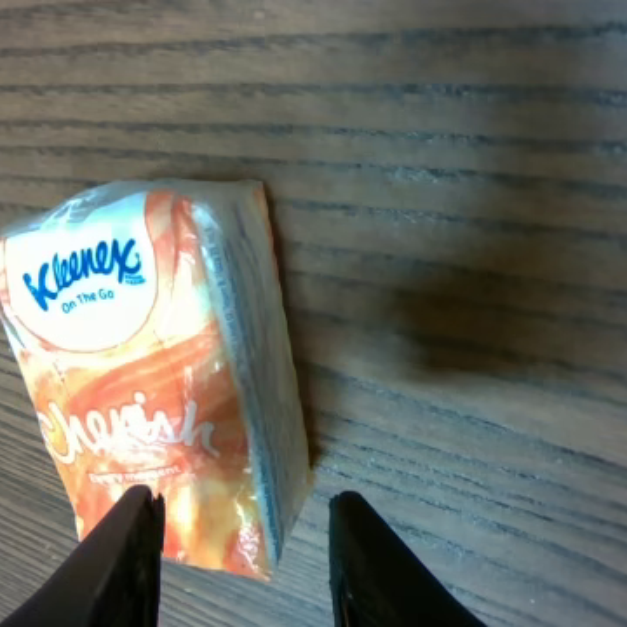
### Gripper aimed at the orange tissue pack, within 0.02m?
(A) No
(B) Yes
A

